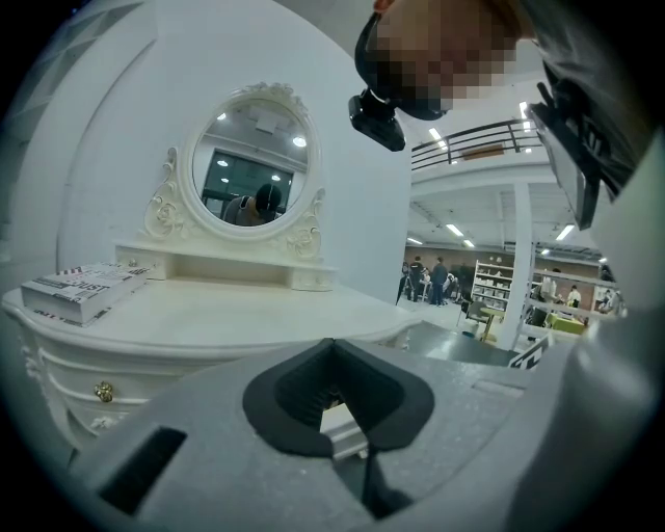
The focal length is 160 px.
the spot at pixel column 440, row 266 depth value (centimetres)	461.0
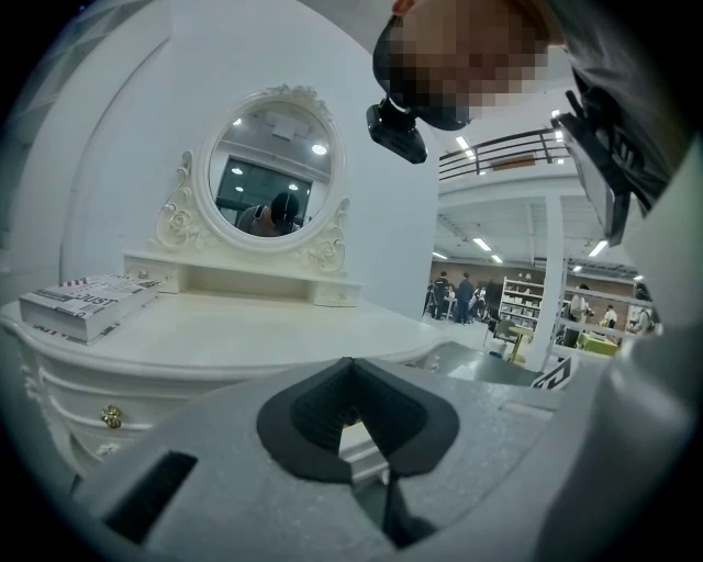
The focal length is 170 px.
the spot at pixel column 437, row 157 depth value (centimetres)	102.8
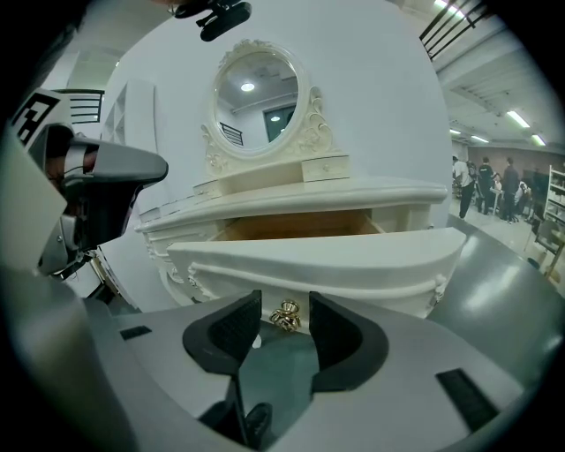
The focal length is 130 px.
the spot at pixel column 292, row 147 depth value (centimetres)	53.1
